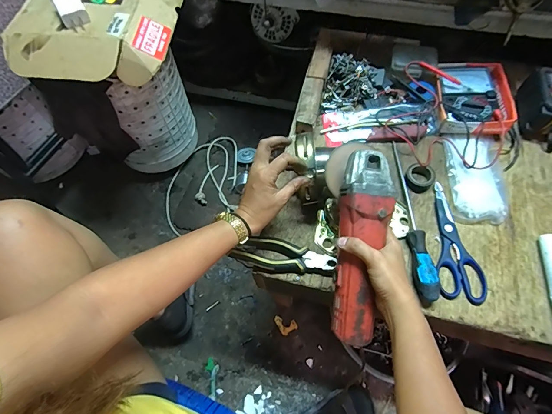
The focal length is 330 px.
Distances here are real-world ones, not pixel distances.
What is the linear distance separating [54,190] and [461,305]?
1.099m

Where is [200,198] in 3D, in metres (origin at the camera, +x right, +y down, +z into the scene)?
(-0.221, -0.024, 0.971)

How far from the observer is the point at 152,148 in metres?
0.888

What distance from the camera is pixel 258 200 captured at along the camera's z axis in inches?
19.07

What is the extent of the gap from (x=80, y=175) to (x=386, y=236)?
970 millimetres

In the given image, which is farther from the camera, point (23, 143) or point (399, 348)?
point (23, 143)

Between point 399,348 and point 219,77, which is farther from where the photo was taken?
point 219,77

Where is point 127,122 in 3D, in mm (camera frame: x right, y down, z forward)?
(-354, -200, 785)

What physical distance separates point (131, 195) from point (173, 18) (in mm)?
550

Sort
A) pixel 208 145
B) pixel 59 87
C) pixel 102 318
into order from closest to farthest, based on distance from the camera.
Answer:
1. pixel 102 318
2. pixel 59 87
3. pixel 208 145

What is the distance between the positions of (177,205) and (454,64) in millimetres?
779

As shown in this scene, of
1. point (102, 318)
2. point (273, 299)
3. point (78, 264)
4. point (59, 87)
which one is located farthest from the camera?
point (273, 299)

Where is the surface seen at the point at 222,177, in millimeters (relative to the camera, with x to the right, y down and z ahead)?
(-163, -91, 1006)

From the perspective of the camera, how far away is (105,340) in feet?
1.117

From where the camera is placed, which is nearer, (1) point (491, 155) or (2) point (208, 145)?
(1) point (491, 155)

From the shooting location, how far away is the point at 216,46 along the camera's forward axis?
986 mm

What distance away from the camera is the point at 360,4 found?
742 mm

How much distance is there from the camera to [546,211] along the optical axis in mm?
575

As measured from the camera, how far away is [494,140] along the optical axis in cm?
63.3

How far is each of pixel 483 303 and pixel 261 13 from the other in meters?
0.868

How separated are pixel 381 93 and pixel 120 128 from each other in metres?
0.589

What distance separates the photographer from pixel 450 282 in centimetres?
52.3

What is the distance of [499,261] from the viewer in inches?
21.21
